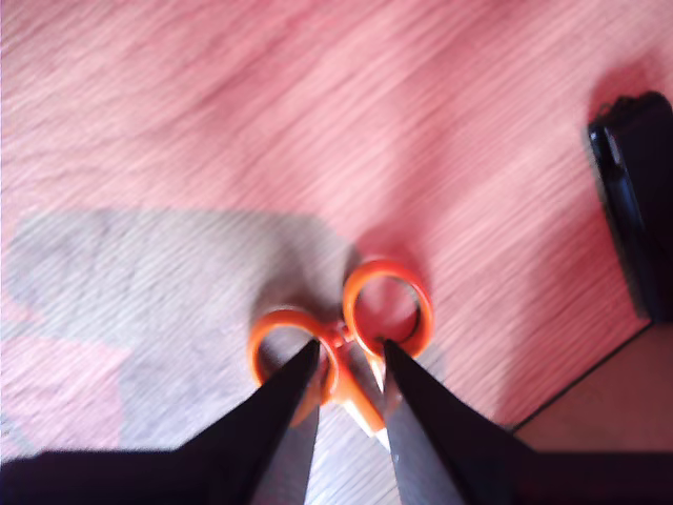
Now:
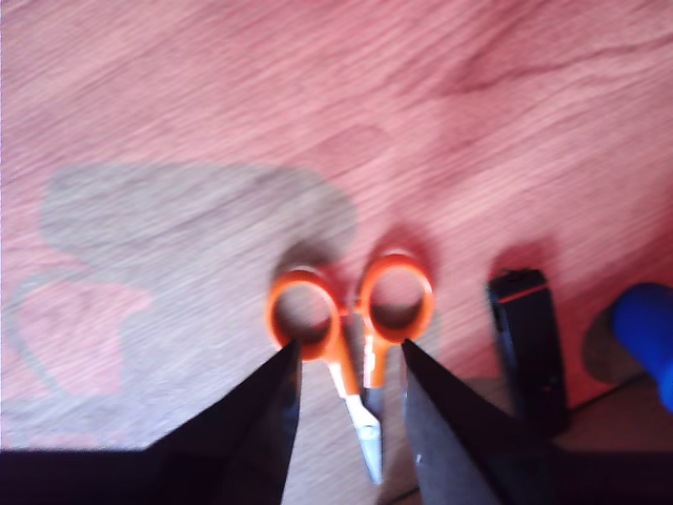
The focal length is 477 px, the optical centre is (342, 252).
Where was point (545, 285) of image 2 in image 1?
[667, 109]
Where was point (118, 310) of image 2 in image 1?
[146, 231]
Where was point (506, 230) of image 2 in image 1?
[600, 51]
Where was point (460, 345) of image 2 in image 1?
[563, 216]
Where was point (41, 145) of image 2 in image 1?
[18, 17]
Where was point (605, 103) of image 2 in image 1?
out of view
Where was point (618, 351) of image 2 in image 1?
out of view
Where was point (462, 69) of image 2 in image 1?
out of view
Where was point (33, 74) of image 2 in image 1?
out of view
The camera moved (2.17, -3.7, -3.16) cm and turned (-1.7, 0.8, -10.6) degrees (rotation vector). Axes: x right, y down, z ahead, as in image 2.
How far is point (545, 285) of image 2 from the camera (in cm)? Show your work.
Match in image 1: (667, 109)
Lens distortion: small
Corrected for the turn = (667, 109) rotated by (1.7, -0.8, 10.6) degrees = (682, 157)
Parallax in x = 682 - 545 = 137 px
Pixels from centre = 682 - 342 = 340 px
Depth = (focal length * move right - pixels from centre * move ahead) / parallax = (477 * 2.17 - 340 * (-3.16)) / 137 = (1035.09 - (-1074.4)) / 137 = 2109.49 / 137 = 15.4 cm
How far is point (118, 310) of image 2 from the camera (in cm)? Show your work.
Match in image 1: (146, 231)
Lens distortion: small
Corrected for the turn = (146, 231) rotated by (1.7, -0.8, 10.6) degrees = (146, 180)
Parallax in y = 180 - 310 = -130 px
Pixels from centre = 180 - 252 = -72 px
Depth = (focal length * move down - pixels from centre * move ahead) / parallax = (477 * (-3.7) - (-72) * (-3.16)) / (-130) = (-1764.9 - 227.52) / (-130) = -1992.42 / (-130) = 15.3 cm
